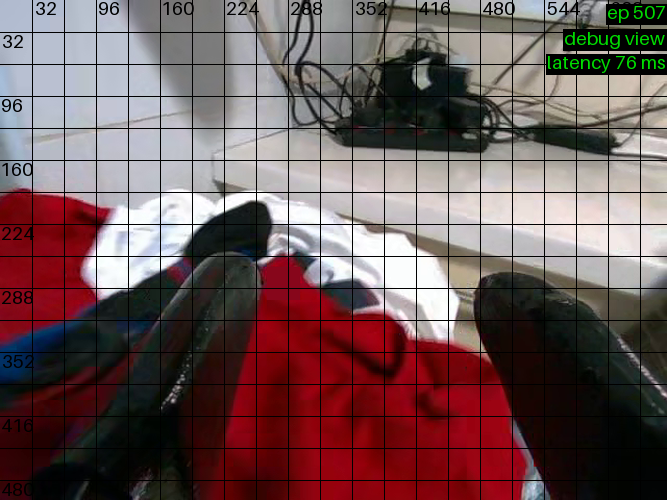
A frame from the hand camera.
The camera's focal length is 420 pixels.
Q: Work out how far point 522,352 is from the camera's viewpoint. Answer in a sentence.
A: That's 0.079 m.
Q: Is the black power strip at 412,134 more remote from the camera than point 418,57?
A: No
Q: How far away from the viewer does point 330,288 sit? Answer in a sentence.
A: I'd estimate 0.291 m.
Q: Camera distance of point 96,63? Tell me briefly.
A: 0.346 m from the camera.
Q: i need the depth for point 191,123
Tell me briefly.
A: 0.470 m.
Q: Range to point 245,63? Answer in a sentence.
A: It's roughly 0.528 m from the lens.
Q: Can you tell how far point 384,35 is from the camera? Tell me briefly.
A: 0.878 m from the camera.
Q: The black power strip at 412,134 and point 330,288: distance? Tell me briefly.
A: ~0.431 m
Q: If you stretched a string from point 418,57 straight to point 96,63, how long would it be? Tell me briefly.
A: Just about 0.597 m.
